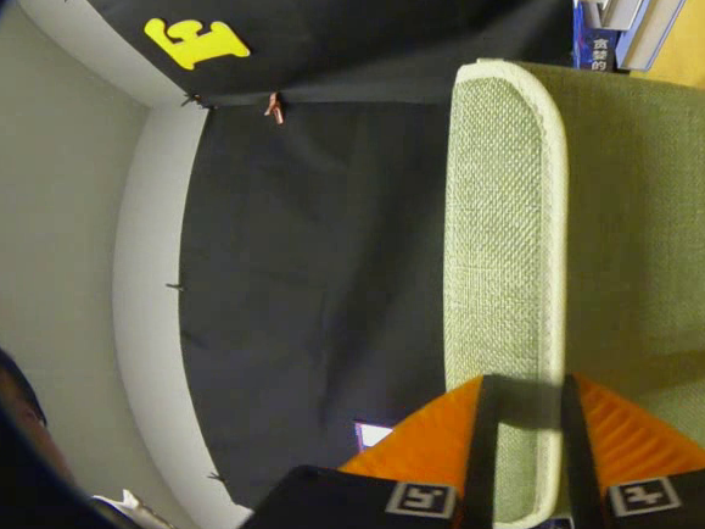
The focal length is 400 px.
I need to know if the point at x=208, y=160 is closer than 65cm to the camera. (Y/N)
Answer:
N.
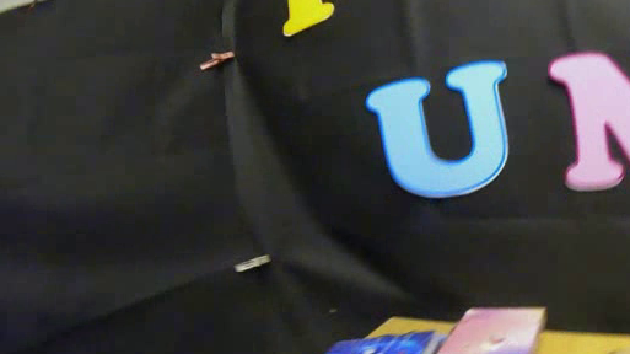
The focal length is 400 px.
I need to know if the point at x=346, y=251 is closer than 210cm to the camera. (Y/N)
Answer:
Y.
